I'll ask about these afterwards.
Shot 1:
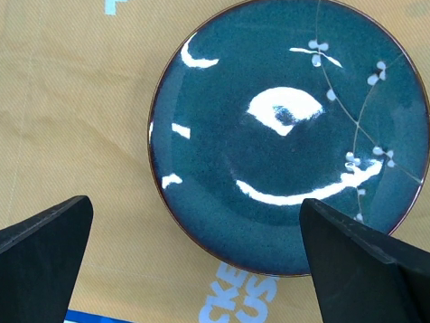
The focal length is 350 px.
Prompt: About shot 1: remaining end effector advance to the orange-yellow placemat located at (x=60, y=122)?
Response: 0.133 metres.

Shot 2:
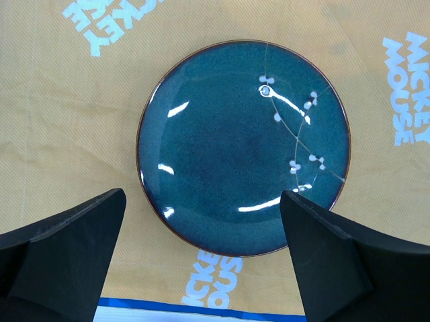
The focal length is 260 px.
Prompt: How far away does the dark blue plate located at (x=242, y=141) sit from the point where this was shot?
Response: 0.275 metres.

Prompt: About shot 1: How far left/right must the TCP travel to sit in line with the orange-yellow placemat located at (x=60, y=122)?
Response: Left 0.121 metres.

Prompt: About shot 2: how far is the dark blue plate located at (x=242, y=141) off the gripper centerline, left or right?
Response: Right 0.037 metres.

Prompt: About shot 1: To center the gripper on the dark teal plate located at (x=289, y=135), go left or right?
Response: Right.

